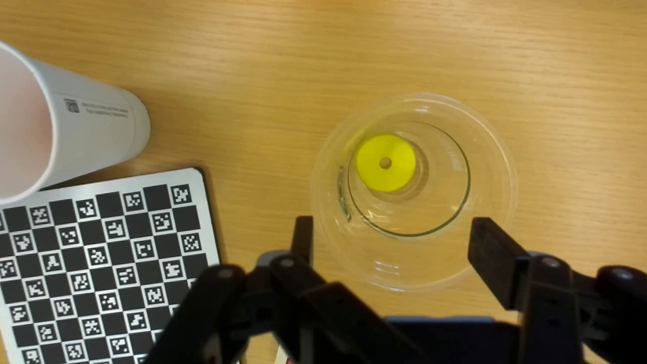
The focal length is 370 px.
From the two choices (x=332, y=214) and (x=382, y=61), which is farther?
(x=332, y=214)

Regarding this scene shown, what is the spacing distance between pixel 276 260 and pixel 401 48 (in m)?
0.200

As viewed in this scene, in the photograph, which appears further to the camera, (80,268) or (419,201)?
(80,268)

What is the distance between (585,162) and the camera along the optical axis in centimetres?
26.1

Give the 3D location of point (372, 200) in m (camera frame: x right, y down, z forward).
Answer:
(0.036, 0.012, 0.283)

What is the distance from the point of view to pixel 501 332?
0.092 m

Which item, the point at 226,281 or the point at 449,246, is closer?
the point at 226,281

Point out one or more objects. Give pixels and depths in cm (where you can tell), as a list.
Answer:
- clear cup (419, 256)
- checkered board (103, 256): 30.3 cm
- yellow disc (386, 163): 19.3 cm

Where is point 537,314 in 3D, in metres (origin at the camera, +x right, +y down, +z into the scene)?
(0.051, 0.031, 0.089)

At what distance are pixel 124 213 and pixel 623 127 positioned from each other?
373 mm

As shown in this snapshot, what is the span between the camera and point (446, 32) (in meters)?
0.258

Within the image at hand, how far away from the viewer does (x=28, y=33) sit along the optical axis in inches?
11.54

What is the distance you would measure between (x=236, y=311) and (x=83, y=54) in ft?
0.928

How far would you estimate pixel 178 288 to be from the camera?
0.304 meters

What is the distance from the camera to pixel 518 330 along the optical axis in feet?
0.297

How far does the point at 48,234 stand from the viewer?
11.93 inches

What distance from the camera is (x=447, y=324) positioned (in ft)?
0.311

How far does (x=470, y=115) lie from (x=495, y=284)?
158mm
